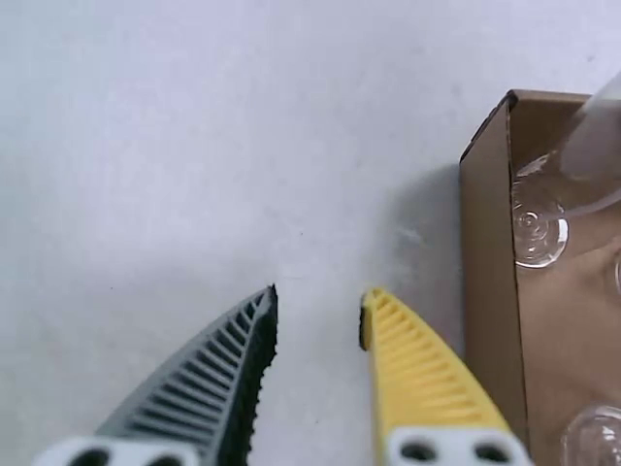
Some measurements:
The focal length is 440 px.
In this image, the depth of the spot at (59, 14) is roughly 0.222 metres.
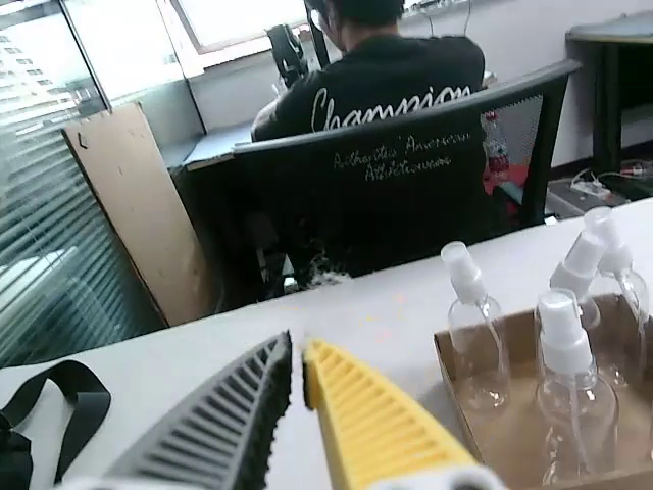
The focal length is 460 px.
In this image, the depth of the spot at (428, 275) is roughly 0.559 metres.
